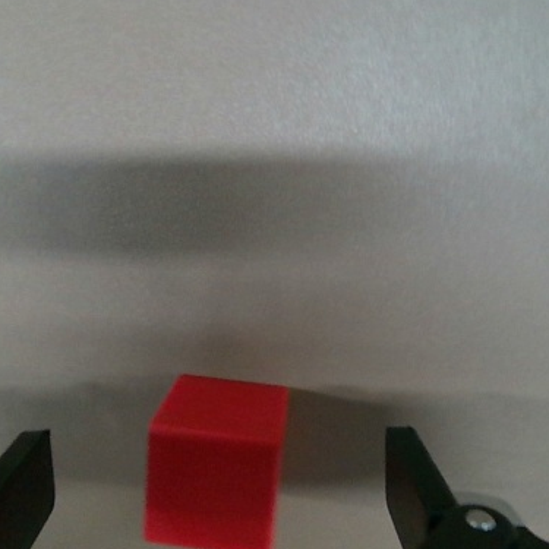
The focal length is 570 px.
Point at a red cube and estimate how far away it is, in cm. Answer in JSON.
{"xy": [218, 485], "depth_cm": 14.2}
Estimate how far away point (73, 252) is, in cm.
17.2
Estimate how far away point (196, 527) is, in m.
0.14
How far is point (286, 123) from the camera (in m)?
0.16
